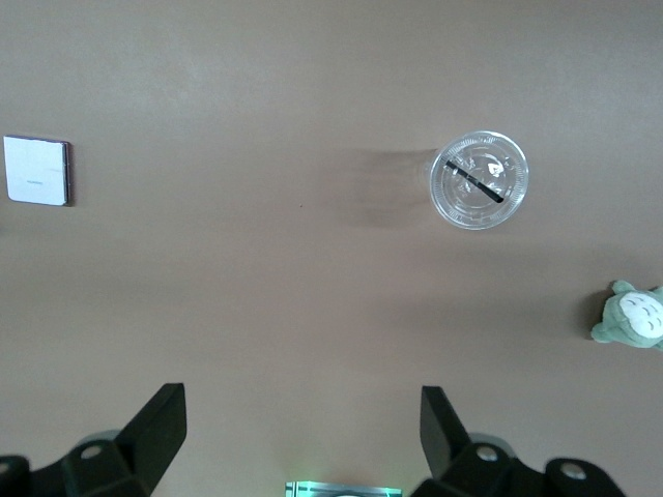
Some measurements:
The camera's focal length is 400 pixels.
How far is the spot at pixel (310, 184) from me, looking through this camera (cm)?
54.4 centimeters
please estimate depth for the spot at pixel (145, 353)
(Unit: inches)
24.1 inches
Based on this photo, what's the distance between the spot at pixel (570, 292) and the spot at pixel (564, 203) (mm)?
133 millimeters
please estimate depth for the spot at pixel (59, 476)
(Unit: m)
0.100 meters
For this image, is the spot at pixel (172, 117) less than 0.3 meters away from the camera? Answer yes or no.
No
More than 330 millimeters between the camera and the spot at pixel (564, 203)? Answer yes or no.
Yes
